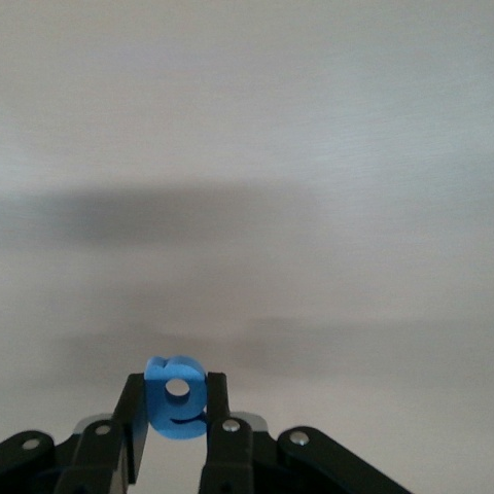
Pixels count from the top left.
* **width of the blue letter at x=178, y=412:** 0.9 inches.
